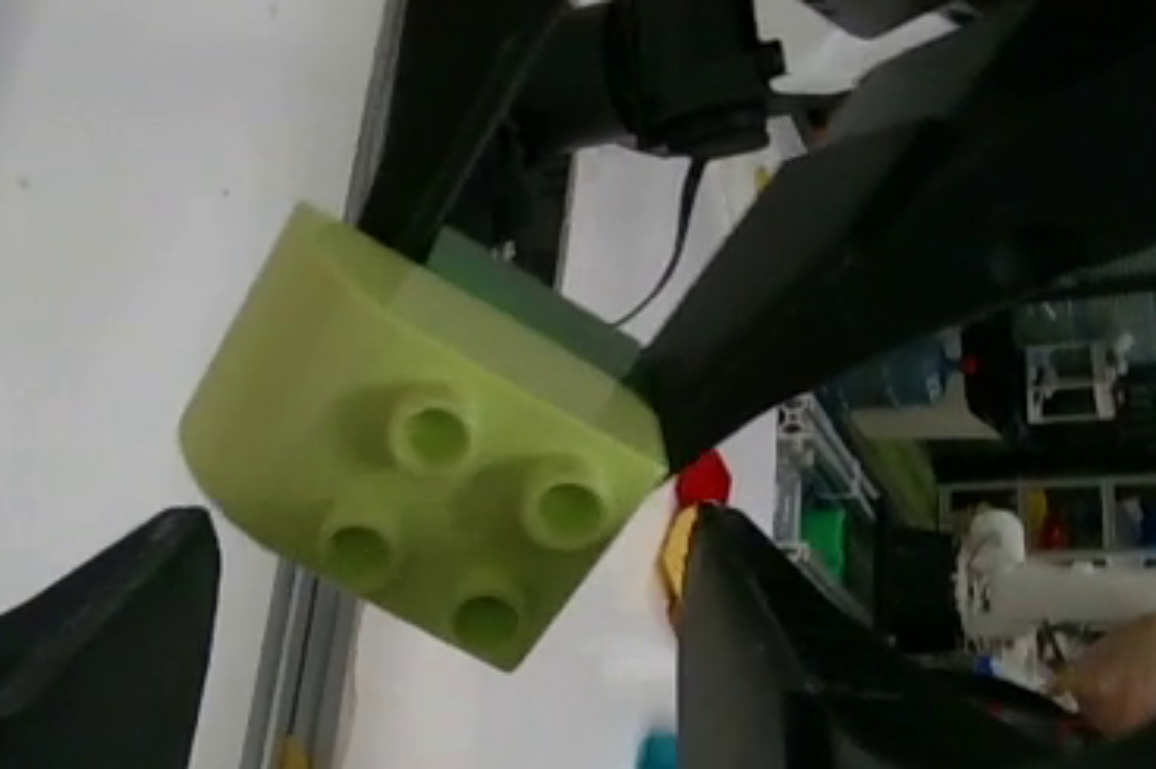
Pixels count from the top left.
Query: width of the yellow-green lego seen at (409, 444)? No need to be exact.
Result: 5cm
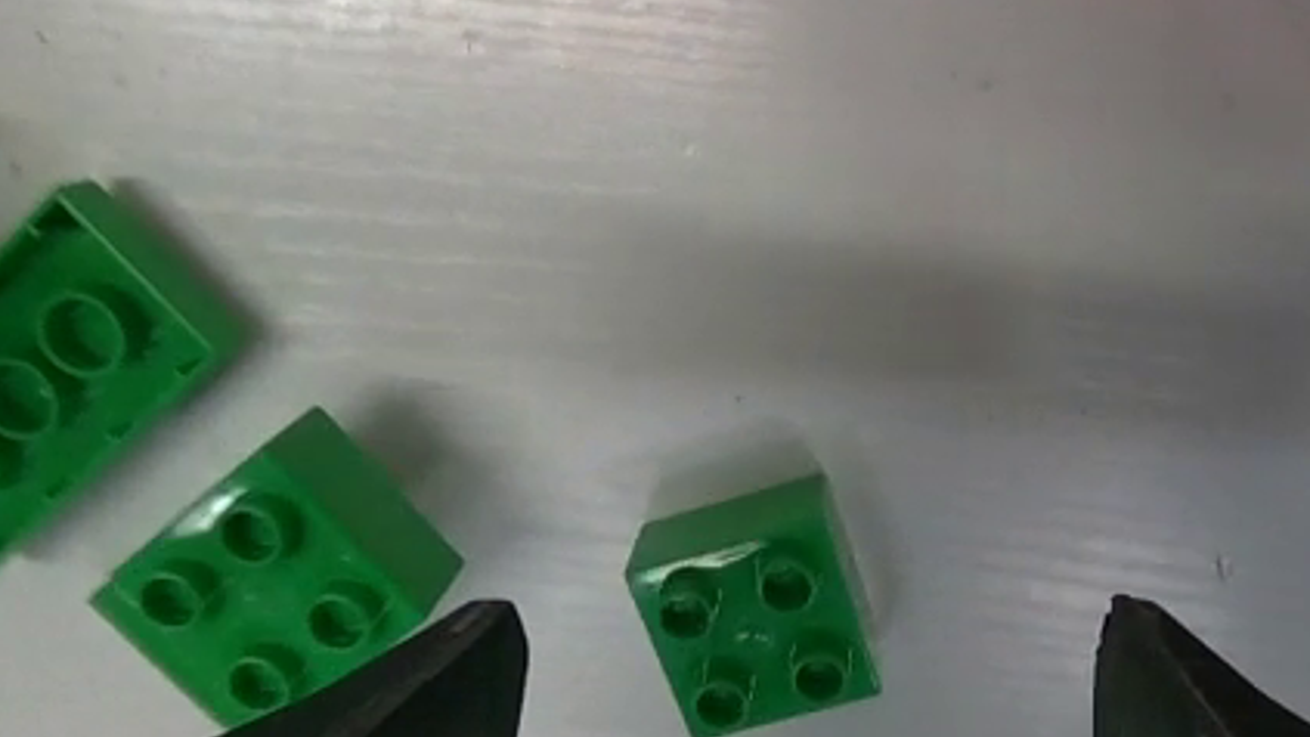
Query: width of the dark green brick seen at (741, 583)? No need to be exact.
Result: 3cm
